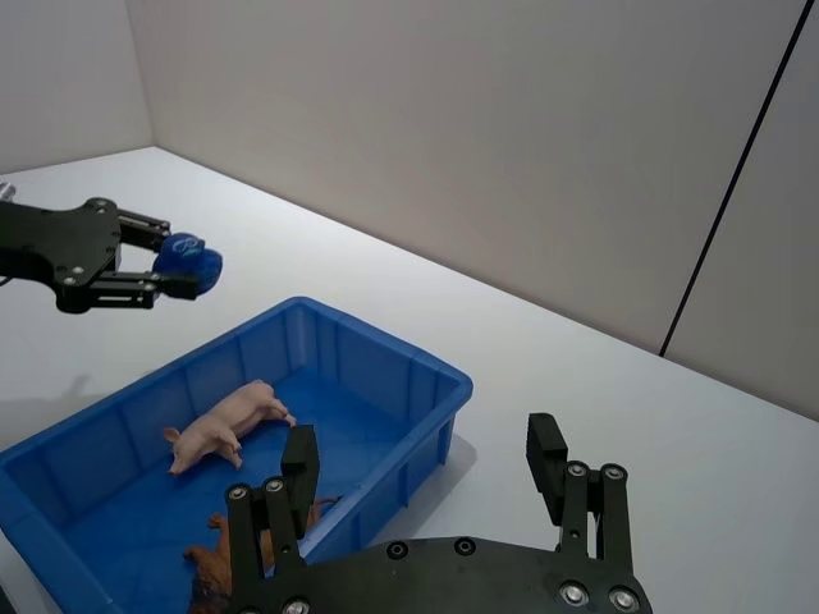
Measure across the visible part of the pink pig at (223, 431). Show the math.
True span: about 4.5 cm
Endpoints: (211, 409), (241, 462)
Span in the image = sqrt((241 - 211)^2 + (462 - 409)^2) = 61 px
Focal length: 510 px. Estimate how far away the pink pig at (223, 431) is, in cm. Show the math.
Distance = focal length * true span / span in the image = 510 * 4.5 / 61 = 37.6 cm
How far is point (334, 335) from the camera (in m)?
0.41
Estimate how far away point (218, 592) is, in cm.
27.7
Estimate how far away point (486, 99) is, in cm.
52.2
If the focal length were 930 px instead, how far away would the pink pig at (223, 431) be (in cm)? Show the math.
Distance = focal length * true span / span in the image = 930 * 4.5 / 61 = 68.6 cm
